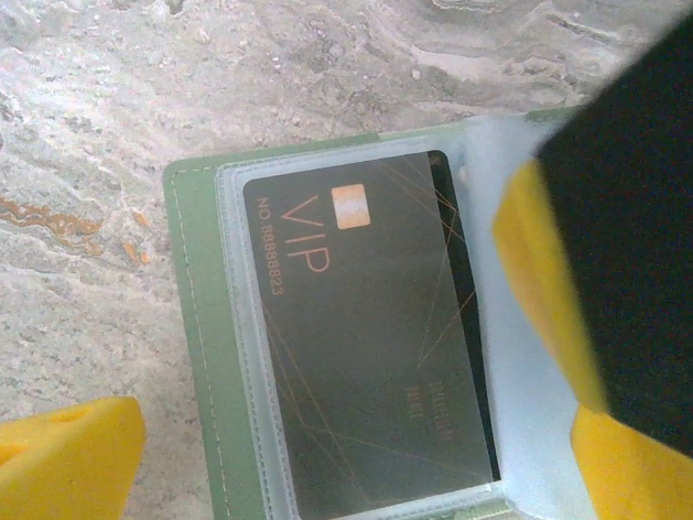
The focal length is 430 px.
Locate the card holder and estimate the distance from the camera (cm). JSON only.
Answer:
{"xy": [197, 326], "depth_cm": 11.6}

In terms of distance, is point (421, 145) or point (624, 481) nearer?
point (624, 481)

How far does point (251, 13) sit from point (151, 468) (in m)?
0.130

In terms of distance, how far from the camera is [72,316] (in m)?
0.116

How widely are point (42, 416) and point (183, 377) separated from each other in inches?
1.47

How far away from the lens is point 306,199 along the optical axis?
0.364 ft

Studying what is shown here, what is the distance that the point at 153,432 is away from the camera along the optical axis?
0.371ft

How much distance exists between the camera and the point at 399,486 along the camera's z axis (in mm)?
105

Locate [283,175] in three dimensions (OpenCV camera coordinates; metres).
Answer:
(-0.016, -0.022, 0.111)

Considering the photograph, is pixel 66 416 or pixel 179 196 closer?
pixel 66 416

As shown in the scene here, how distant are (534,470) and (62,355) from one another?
128 millimetres

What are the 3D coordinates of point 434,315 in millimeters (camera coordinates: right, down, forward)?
(22, 14, 110)

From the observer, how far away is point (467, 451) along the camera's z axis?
0.350 feet

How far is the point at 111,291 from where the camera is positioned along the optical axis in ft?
0.384

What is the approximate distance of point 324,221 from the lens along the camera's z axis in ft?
0.363

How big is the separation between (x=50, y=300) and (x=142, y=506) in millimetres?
60

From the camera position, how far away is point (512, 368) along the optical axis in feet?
0.358

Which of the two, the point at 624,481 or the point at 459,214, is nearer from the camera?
the point at 624,481

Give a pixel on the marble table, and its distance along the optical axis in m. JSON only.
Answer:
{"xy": [94, 127], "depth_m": 0.122}
